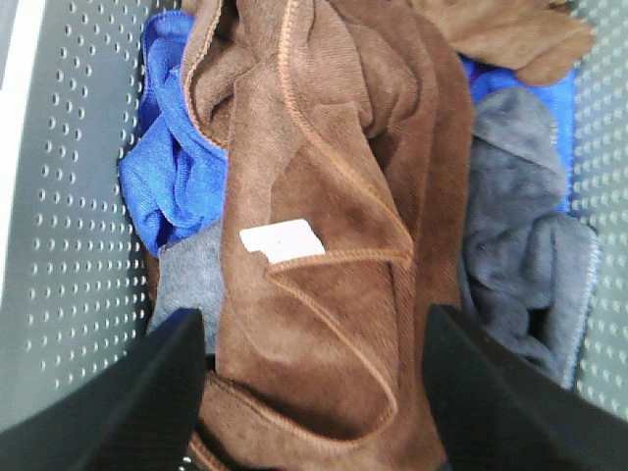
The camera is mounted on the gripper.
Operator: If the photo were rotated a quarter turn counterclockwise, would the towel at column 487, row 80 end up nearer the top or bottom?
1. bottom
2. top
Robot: 2
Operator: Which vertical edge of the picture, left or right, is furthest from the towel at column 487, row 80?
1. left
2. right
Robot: 1
